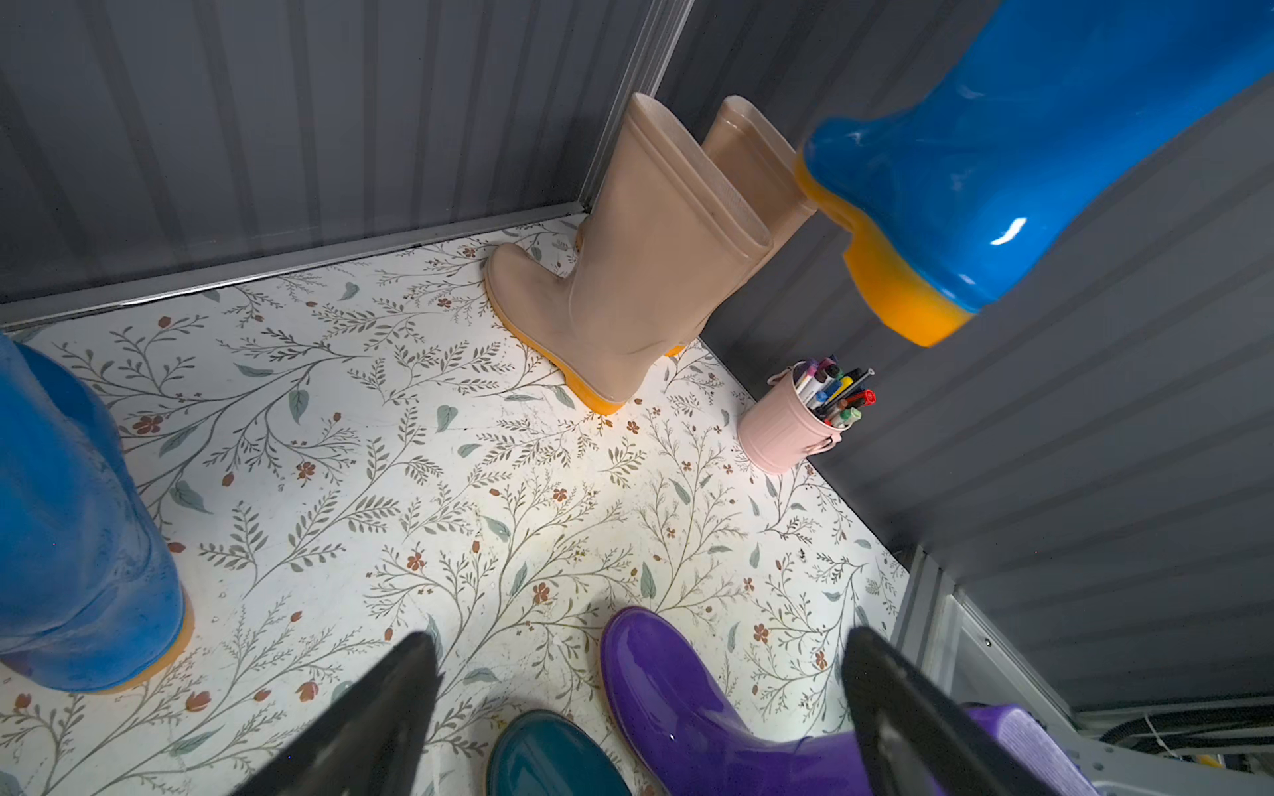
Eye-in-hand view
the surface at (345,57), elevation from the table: 169 millimetres
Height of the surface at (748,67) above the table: 279 millimetres
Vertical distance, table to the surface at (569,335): 51 millimetres
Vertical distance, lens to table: 403 millimetres
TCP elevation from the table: 307 millimetres
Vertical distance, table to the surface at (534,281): 55 millimetres
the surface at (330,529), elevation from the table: 0 millimetres
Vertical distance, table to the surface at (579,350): 50 millimetres
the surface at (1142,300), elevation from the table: 357 millimetres
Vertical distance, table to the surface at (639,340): 112 millimetres
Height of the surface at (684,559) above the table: 0 millimetres
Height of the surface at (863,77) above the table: 343 millimetres
